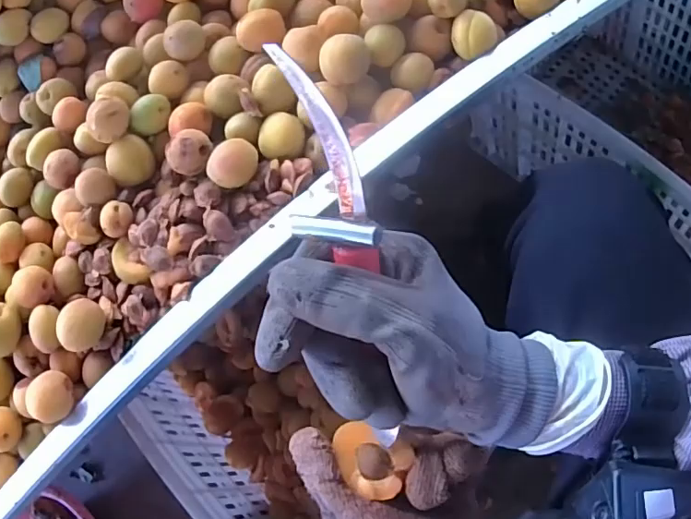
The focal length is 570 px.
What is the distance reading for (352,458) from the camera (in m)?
0.285

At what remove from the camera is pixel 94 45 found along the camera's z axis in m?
0.532

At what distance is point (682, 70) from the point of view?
77.6cm

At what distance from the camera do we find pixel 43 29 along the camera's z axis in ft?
1.701

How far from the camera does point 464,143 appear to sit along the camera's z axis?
0.875m

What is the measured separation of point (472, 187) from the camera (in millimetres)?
886

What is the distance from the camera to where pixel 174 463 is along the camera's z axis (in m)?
0.599

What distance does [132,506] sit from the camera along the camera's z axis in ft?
2.942
